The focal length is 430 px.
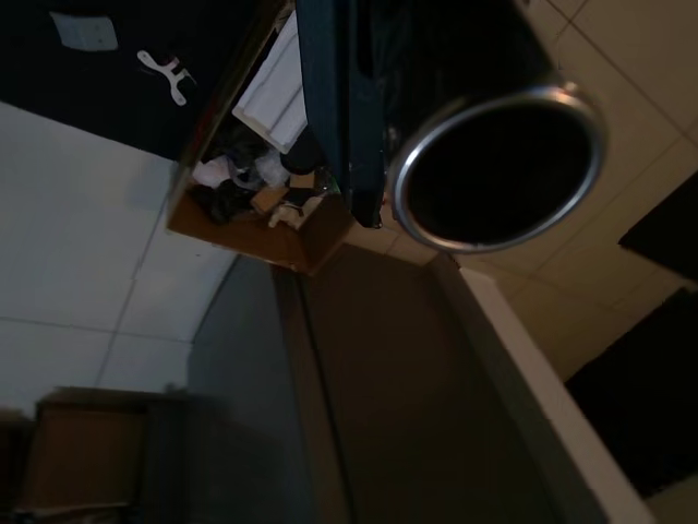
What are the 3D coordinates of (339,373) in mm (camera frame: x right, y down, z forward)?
(-13, 169, 716)

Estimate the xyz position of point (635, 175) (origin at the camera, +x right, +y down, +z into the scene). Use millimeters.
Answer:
(767, -259, 1139)

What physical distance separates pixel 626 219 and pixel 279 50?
1.148 meters

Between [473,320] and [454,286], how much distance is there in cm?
11.1

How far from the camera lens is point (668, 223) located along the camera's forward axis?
1.320m

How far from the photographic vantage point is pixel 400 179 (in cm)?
8.3

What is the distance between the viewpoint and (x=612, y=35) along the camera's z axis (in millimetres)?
857

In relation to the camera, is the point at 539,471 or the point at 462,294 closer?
the point at 539,471

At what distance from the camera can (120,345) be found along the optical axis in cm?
110.9

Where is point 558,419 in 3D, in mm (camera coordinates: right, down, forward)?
(421, 293, 854)

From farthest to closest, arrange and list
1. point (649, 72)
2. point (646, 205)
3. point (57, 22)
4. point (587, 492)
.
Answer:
1. point (646, 205)
2. point (649, 72)
3. point (587, 492)
4. point (57, 22)

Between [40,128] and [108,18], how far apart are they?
0.227m

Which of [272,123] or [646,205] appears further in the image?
[646,205]

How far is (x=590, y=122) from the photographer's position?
0.077 metres

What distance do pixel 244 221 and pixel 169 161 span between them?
175 mm

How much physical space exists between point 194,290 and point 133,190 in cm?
30.0

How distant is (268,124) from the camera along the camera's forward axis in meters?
0.645

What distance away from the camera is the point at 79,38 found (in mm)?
618

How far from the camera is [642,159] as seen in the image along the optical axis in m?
1.107

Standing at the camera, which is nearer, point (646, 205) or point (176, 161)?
point (176, 161)

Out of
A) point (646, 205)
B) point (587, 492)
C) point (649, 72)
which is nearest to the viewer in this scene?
point (587, 492)

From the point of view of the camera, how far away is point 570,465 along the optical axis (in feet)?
2.580

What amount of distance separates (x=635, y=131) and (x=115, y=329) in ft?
4.467
